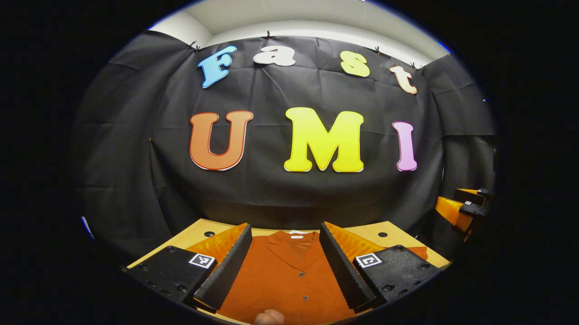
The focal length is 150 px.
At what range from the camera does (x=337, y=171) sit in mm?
563

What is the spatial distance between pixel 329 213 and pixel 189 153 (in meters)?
0.707

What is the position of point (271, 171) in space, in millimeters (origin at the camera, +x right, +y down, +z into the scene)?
(-69, 30, 572)

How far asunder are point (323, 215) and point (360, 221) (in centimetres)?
20.0

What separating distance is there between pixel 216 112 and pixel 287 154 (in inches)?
15.86

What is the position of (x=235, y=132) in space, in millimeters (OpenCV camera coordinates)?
(-225, -160, 572)

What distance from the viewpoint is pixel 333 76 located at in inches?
21.84

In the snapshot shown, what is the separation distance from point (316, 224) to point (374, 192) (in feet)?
1.034

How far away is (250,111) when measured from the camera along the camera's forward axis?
569 millimetres

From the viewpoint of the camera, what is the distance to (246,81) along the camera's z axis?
1.843 feet

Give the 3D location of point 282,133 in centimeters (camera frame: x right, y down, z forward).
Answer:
(-2.6, -14.6, 56.9)

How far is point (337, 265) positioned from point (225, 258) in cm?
7.7

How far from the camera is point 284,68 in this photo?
0.546 meters

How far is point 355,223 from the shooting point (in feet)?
1.895

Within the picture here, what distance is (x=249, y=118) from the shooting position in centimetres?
57.1

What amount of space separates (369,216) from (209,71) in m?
1.201

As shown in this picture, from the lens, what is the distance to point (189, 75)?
0.554 meters

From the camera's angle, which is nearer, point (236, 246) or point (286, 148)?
point (236, 246)

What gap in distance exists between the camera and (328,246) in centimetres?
10.5

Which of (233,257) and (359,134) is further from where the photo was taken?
(359,134)

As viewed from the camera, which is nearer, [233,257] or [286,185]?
[233,257]
